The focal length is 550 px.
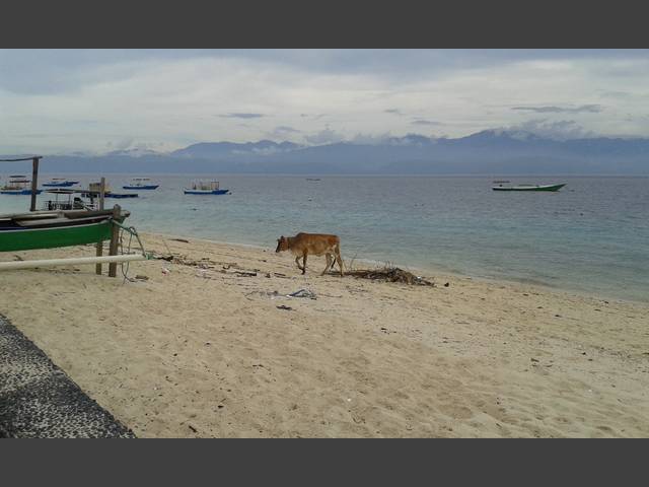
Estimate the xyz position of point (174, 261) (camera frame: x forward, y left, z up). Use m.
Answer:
(13.33, 3.62, -0.43)

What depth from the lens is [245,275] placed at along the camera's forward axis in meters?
11.9

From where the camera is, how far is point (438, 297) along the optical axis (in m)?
11.3

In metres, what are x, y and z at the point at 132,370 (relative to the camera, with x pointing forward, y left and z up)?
(4.91, 1.71, -1.13)

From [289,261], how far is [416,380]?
35.5ft

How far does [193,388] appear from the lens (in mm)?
4699

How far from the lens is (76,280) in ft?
27.0

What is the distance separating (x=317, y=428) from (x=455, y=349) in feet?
10.7

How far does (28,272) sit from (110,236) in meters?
1.30

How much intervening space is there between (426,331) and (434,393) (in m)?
2.74

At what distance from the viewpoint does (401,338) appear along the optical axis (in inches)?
284

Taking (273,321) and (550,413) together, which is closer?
(550,413)

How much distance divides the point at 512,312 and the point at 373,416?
6.72 m

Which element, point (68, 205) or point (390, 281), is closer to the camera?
point (390, 281)

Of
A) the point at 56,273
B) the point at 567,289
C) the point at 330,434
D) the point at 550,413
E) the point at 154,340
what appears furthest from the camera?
the point at 567,289

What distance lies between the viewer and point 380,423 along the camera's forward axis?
4.39 metres

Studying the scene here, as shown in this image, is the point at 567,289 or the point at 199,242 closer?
the point at 567,289

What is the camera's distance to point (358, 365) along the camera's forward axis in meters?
5.80

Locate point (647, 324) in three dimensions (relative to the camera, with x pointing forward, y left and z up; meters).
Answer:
(10.43, -6.12, -1.53)

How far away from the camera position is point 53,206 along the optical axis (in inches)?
1179

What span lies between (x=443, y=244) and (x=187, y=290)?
1710 centimetres

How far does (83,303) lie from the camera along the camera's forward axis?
22.8 ft

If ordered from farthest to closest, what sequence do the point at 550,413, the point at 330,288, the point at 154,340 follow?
the point at 330,288 > the point at 154,340 > the point at 550,413
